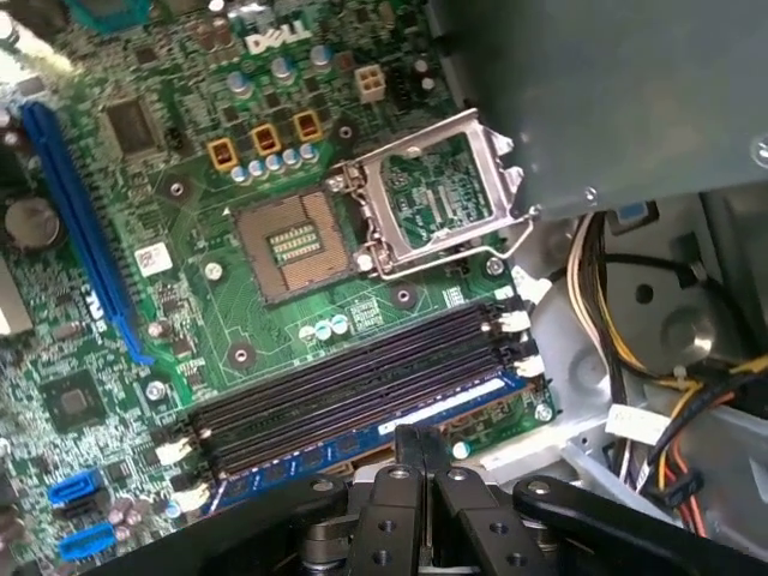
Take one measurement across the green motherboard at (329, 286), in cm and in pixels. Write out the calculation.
Actual span ≈ 20.9 cm
Edges: (15, 286), (509, 286)
Span in pixels = 509 − 15 = 494 px
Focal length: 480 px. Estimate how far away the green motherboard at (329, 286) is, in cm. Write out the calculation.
Distance = focal length × actual span ÷ span in pixels = 480 × 20.9 ÷ 494 = 20.3 cm
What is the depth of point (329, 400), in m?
0.204
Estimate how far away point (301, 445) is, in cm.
20.4
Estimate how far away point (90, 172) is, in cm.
19.2
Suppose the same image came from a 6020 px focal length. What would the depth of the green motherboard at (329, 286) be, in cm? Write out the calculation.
Distance = focal length × actual span ÷ span in pixels = 6020 × 20.9 ÷ 494 = 254.7 cm
